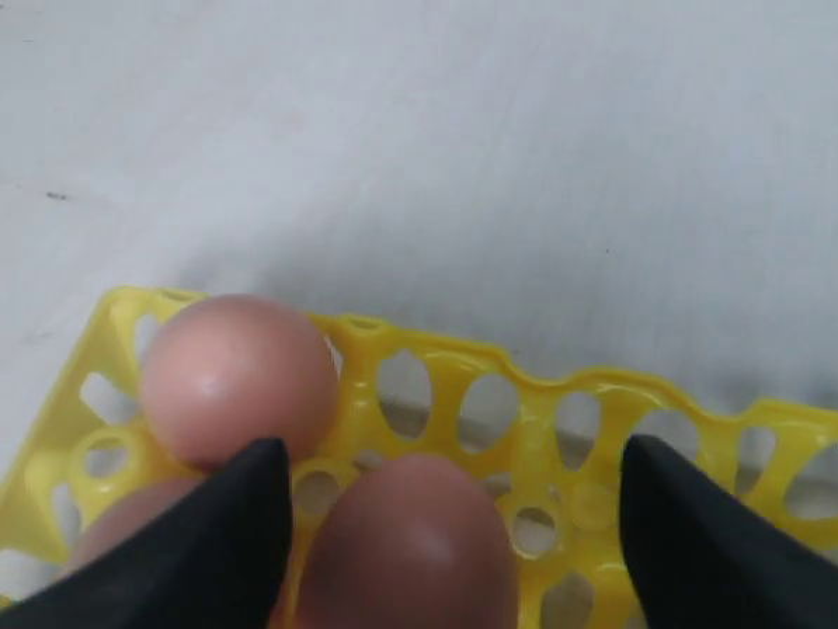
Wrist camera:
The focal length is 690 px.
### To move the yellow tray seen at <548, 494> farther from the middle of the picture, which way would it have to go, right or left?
right

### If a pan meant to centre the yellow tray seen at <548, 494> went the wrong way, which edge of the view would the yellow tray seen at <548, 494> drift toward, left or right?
right

